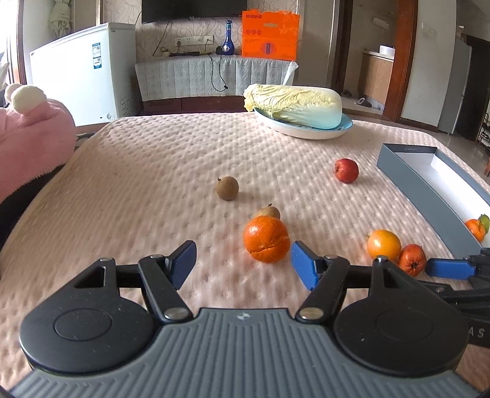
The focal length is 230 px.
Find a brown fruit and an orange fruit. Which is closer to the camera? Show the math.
Brown fruit: pixel (227, 187), depth ≈ 24.9 cm
Orange fruit: pixel (266, 238), depth ≈ 17.5 cm
Comparison: 17.5 < 24.9
Closer: orange fruit
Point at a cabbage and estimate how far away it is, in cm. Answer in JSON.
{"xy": [314, 107], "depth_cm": 39.5}
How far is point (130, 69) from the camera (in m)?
1.528
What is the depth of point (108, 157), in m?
0.325
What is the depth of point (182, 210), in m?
0.239
